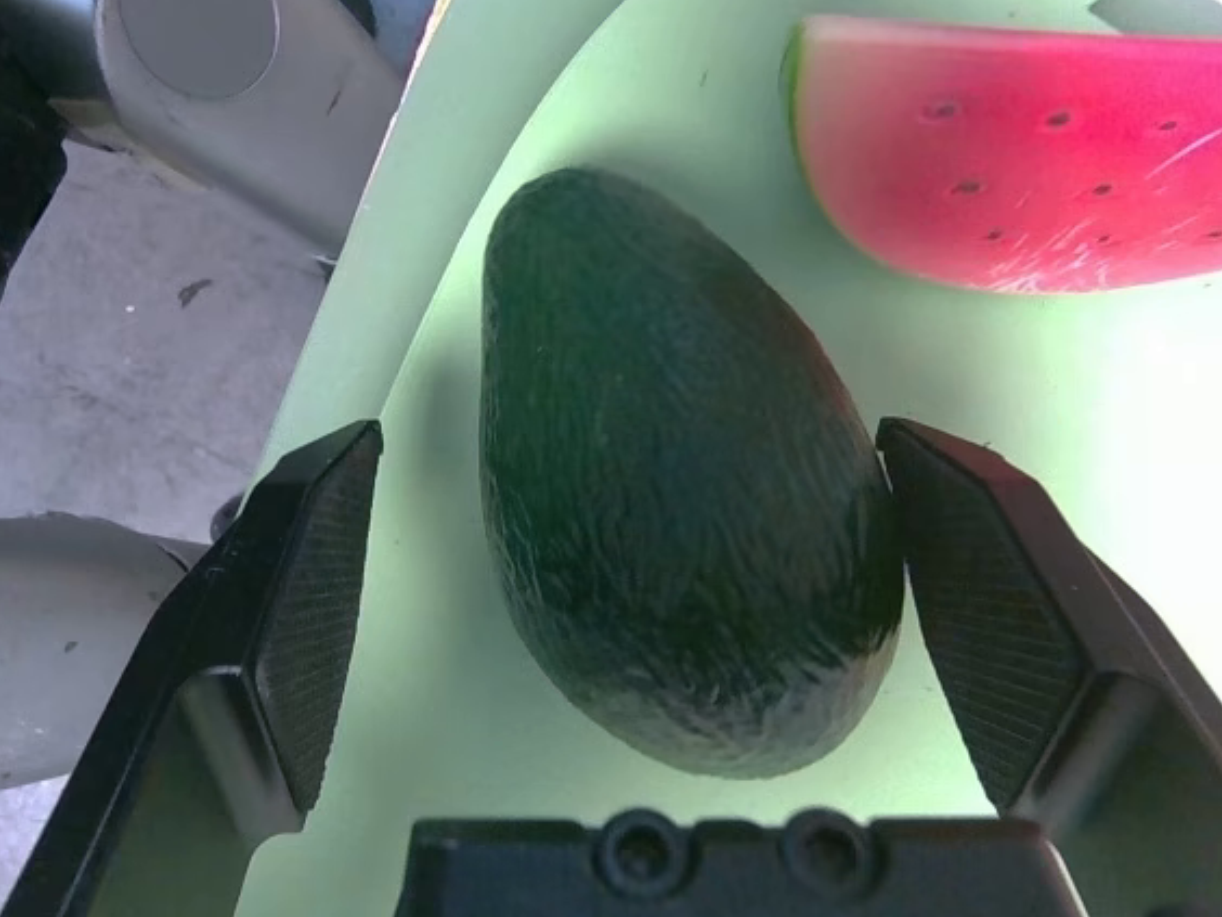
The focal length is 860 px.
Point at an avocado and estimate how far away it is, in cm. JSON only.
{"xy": [683, 553], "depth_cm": 10.4}
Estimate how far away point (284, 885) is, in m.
0.142
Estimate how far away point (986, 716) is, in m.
0.095
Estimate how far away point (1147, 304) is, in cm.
16.7
